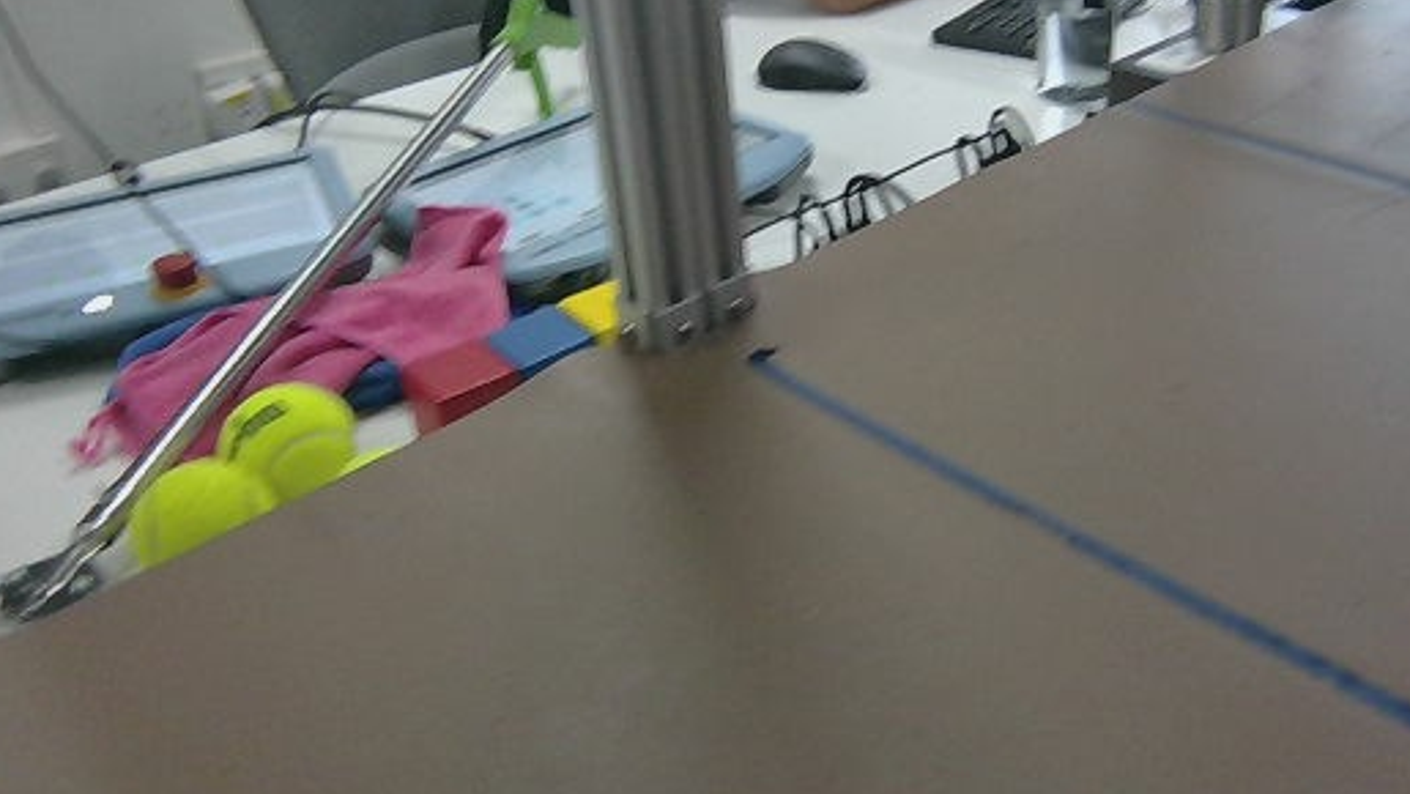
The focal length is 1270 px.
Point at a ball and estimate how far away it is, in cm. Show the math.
Position in the image: (288, 431)
Opposite edges: (262, 477), (323, 389)
Apparent span = √((323 - 262)² + (477 - 389)²) = 107 px
Actual span ≈ 5.9 cm
Depth = focal length · actual span / apparent span = 1270 · 5.9 / 107 = 70.0 cm
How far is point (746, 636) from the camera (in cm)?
48.6
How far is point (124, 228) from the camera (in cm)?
101.6
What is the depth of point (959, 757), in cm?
42.9
